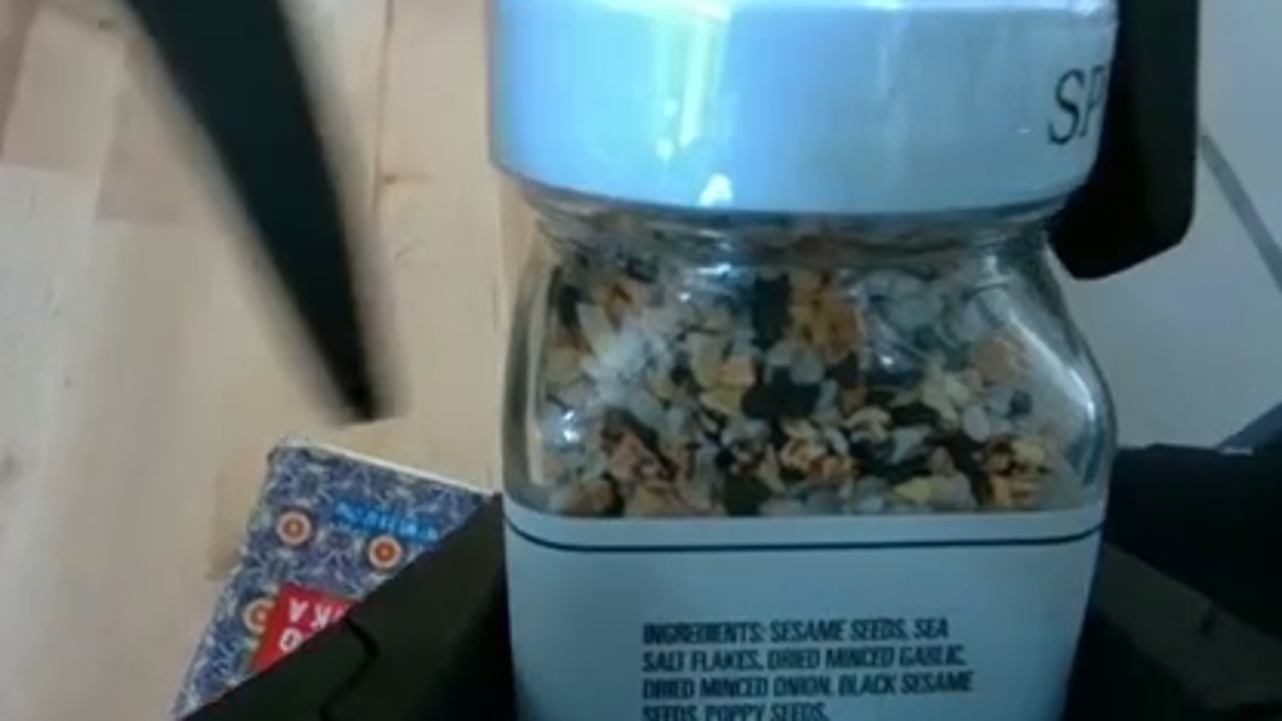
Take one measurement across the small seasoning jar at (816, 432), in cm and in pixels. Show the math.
Actual size: about 4.0 cm
Opposite edges: (506, 432), (1110, 432)
Size in pixels = 1110 - 506 = 604 px
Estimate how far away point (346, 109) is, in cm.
38.2
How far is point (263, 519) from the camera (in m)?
0.238
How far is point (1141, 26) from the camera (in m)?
0.078
